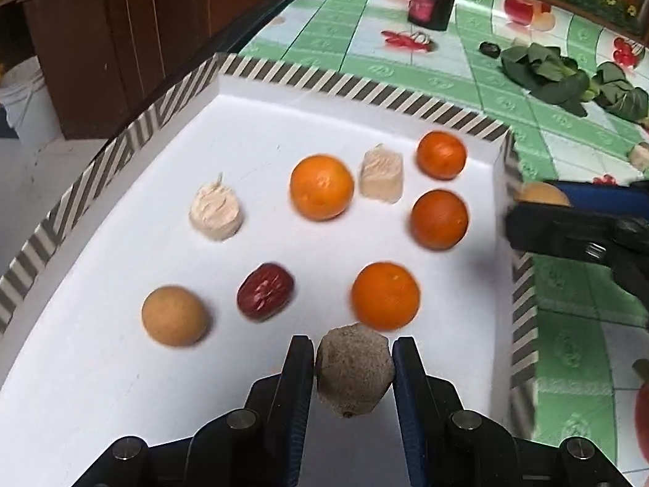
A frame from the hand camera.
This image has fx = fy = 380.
Question: Work out how far the tray at [58, 369] is from the red date-like fruit at [264, 294].
Answer: 108 mm

Question: Measure the width of the red date-like fruit at [264, 294] from the image.
Answer: 27 mm

